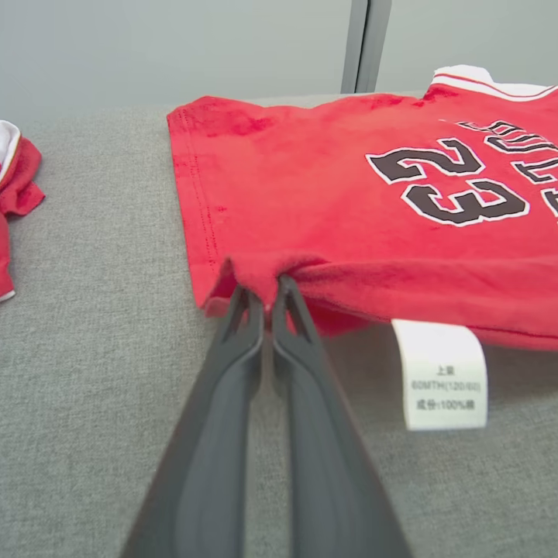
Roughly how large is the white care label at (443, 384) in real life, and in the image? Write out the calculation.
Real span ≈ 3.0 cm
Edges: (436, 324), (449, 429)
Span in pixels = √((449 - 436)² + (429 - 324)²) = 106 px
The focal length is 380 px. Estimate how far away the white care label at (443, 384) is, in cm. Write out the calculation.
Depth = focal length × real span / span in pixels = 380 × 3.0 / 106 = 10.8 cm
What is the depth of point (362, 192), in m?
0.26
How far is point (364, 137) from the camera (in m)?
0.30
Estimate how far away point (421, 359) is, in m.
0.11
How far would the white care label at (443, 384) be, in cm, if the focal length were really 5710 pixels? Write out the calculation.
Depth = focal length × real span / span in pixels = 5710 × 3.0 / 106 = 161.6 cm
